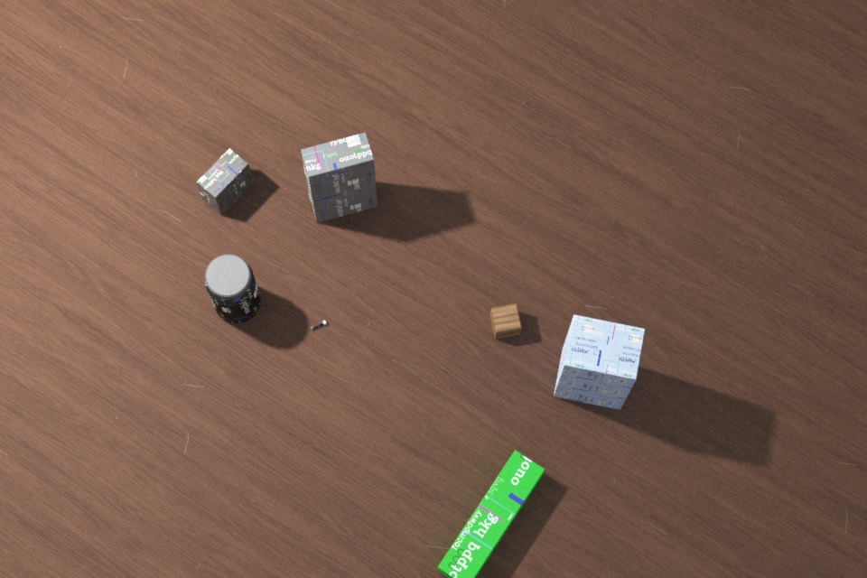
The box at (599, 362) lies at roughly 2.0 m from the camera.
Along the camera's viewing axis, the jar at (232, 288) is 2.0 m out.
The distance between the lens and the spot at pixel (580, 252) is 2.2 m.
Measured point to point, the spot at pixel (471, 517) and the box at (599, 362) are 0.3 m apart.
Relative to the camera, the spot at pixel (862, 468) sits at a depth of 2.1 m.
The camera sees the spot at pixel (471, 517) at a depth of 2.0 m.
